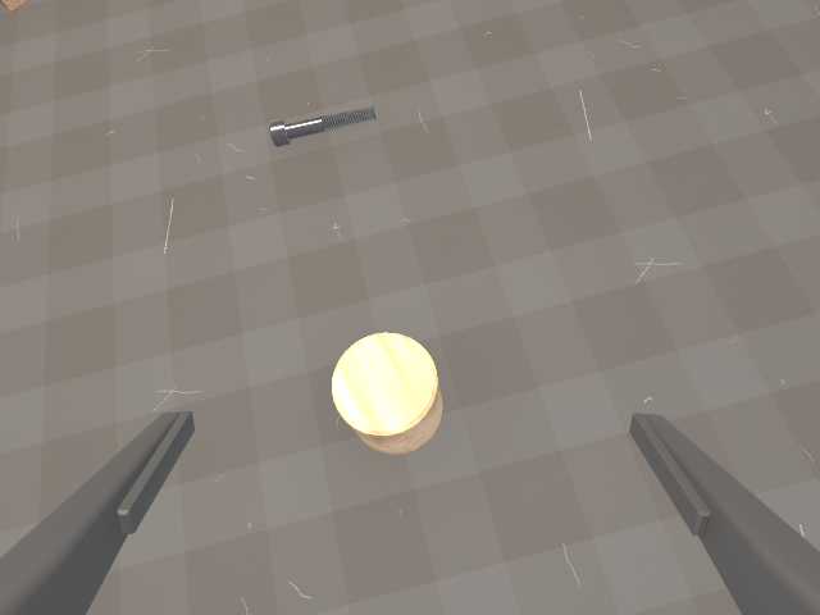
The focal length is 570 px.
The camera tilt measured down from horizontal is 65 degrees.
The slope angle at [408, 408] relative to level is 0 degrees.
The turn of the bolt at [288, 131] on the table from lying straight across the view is 11 degrees.
